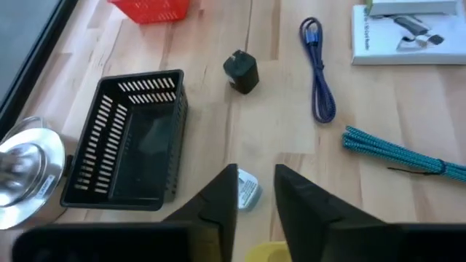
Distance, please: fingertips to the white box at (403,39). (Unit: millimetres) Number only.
272
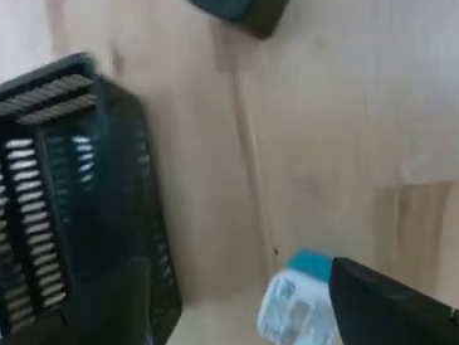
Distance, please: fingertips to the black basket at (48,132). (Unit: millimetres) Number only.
200
